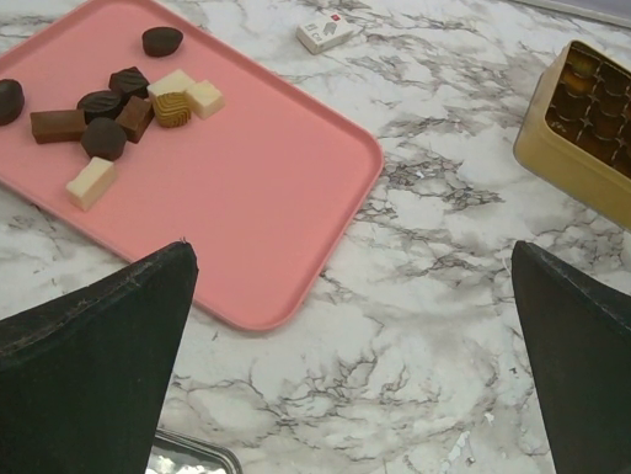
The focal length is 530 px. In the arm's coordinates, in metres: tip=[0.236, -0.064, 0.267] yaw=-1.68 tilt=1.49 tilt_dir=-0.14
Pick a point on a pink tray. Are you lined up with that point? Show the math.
Pink tray: at (247, 182)
Spot straight below the gripper: (239, 430)
Error right in the picture ~ -0.020 m
Error up in the picture ~ 0.189 m
Picture right, in the arm's axes = (cos(yaw), sin(yaw)) = (cos(-1.68), sin(-1.68)) = (-0.109, -0.994)
Picture up, in the arm's axes = (-sin(yaw), cos(yaw)) = (0.994, -0.109)
Move = error right * picture right + error up * picture up = -0.020 * (-0.109, -0.994) + 0.189 * (0.994, -0.109) = (0.190, -0.001) m
New position = tip + move = (0.236, -0.064) + (0.190, -0.001) = (0.426, -0.065) m
Length of the move = sqrt(0.190**2 + (-0.001)**2) = 0.190 m
Lined up (within 0.02 m)? 0.190 >= 0.02, so no
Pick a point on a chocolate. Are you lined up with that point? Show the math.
Chocolate: at (1, 102)
Spot straight below the gripper: (239, 430)
Error right in the picture ~ -0.206 m
Error up in the picture ~ 0.208 m
Picture right, in the arm's axes = (cos(yaw), sin(yaw)) = (cos(-1.68), sin(-1.68)) = (-0.109, -0.994)
Picture up, in the arm's axes = (-sin(yaw), cos(yaw)) = (0.994, -0.109)
Move = error right * picture right + error up * picture up = -0.206 * (-0.109, -0.994) + 0.208 * (0.994, -0.109) = (0.229, 0.182) m
New position = tip + move = (0.236, -0.064) + (0.229, 0.182) = (0.465, 0.118) m
Length of the move = sqrt(0.229**2 + 0.182**2) = 0.293 m
Lined up (within 0.02 m)? 0.293 >= 0.02, so no
